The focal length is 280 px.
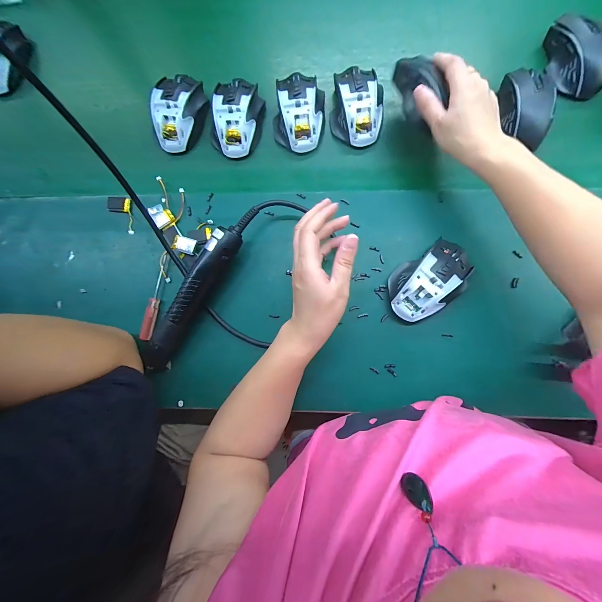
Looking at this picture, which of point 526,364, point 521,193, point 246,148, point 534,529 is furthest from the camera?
point 246,148

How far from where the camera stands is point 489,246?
37.2cm

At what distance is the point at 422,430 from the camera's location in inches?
9.10

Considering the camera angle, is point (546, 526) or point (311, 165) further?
point (311, 165)

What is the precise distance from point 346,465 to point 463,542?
90 millimetres

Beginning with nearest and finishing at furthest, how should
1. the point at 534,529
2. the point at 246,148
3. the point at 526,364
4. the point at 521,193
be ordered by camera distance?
the point at 534,529, the point at 521,193, the point at 526,364, the point at 246,148

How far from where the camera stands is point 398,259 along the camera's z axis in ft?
1.231

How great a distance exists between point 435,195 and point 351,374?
0.273 m

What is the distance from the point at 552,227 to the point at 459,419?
0.206m

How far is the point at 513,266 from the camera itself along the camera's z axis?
0.362m

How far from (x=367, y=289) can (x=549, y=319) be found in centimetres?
22.7

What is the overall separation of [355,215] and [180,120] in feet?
0.946

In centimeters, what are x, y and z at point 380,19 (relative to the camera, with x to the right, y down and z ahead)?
(12.5, -44.1, 43.2)

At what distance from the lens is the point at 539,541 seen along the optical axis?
144mm

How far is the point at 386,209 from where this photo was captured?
378 millimetres

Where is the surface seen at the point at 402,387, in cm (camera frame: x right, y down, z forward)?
(13.1, 11.2, 35.6)

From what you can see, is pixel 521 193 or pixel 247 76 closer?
pixel 521 193

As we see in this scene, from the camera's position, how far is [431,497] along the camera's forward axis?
0.181m

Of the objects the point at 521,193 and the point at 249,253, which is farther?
the point at 249,253

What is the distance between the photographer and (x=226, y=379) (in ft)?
1.434

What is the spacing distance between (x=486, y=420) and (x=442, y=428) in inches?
1.79

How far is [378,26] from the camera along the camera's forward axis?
0.431 metres

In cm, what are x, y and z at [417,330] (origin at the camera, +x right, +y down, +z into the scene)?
(15.7, 3.9, 37.0)
